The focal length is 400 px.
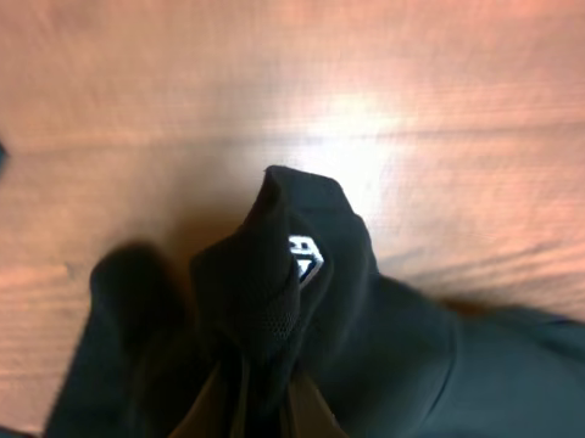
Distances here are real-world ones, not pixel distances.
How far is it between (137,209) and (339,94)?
174 mm

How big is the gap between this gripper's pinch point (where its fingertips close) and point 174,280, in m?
0.212

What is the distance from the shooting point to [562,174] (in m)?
0.318

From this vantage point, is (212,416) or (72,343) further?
(72,343)

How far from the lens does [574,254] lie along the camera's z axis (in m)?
0.321

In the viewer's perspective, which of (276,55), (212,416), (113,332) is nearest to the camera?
(212,416)

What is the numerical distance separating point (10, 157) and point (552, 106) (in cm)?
41.1

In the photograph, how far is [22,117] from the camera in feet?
0.906

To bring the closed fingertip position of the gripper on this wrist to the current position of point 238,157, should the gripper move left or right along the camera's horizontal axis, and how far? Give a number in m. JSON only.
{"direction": "left", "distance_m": 0.033}

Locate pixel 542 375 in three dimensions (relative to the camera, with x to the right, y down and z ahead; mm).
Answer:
(179, 112, 295)

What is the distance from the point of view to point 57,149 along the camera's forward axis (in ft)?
0.917

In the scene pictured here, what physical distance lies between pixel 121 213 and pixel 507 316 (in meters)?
0.305

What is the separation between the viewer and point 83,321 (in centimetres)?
28.5

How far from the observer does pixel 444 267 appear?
0.312 m

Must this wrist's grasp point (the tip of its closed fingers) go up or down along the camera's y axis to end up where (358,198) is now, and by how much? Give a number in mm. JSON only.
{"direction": "up", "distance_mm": 49}

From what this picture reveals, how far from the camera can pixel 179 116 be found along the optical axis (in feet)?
0.944

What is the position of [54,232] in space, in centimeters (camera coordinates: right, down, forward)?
(-17.7, 1.0, 28.1)

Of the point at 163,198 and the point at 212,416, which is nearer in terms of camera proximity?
the point at 212,416

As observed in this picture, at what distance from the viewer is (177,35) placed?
0.937 feet

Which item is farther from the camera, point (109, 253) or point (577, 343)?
point (577, 343)

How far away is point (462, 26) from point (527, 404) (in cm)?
28.0

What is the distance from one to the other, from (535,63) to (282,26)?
195 mm

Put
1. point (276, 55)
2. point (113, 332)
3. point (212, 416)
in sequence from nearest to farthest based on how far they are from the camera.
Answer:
point (212, 416) → point (113, 332) → point (276, 55)

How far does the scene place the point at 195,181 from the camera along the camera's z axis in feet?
0.953

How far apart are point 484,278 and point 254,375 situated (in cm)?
28.4

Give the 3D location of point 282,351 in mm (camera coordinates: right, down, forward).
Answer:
(-2, 28, 83)

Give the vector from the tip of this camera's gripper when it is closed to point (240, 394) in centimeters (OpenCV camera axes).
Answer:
(-0.1, -0.4, -2.8)
